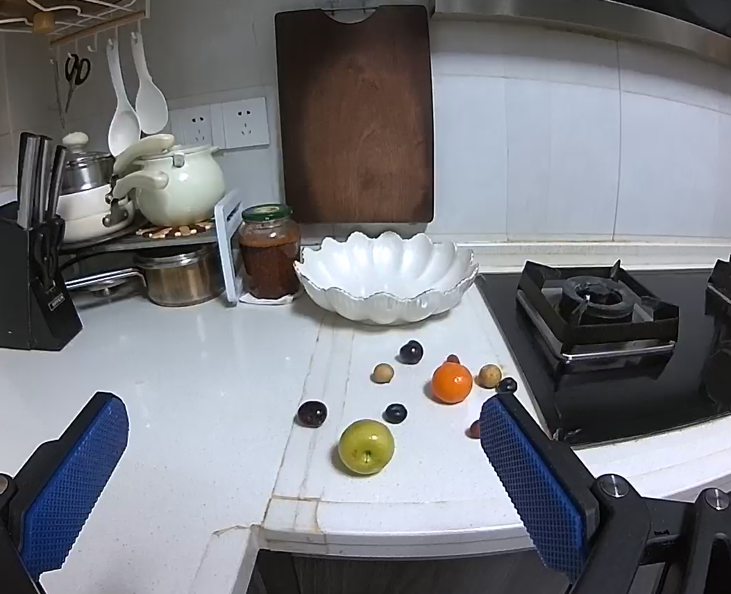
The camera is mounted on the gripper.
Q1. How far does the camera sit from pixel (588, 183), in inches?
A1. 29.4 in

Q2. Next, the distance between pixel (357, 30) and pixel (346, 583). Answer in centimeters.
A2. 77.6 cm

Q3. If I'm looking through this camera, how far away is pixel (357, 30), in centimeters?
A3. 62.1 cm

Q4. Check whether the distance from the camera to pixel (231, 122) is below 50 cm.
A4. no

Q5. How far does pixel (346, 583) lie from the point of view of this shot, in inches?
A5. 13.9 in

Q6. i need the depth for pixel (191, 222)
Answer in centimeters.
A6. 65.1 cm

